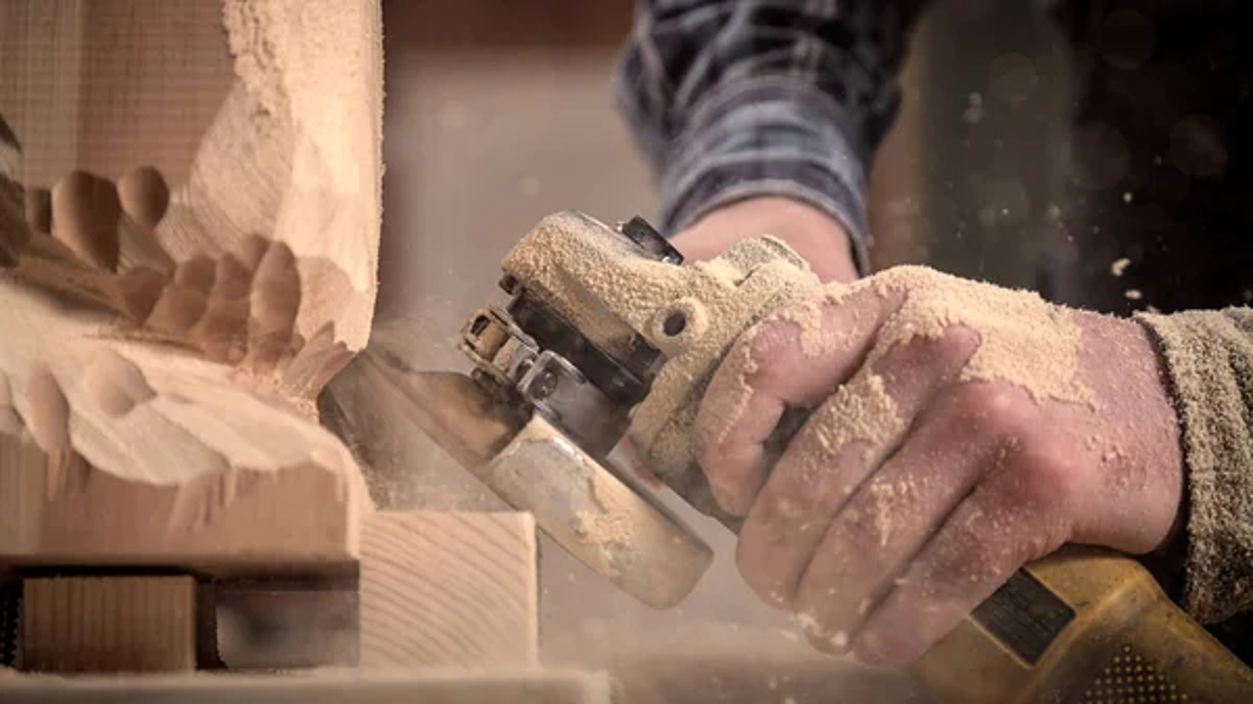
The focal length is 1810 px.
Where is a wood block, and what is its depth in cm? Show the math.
Location: (450, 590)
Endpoints: (362, 590), (537, 590)
Apparent size = 537 - 362 = 175 px
Actual size ≈ 5.2 cm
Distance = focal length × actual size / apparent size = 1810 × 5.2 / 175 = 53.8 cm
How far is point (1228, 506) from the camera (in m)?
0.652
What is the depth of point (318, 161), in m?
0.535
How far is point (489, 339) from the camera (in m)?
0.663
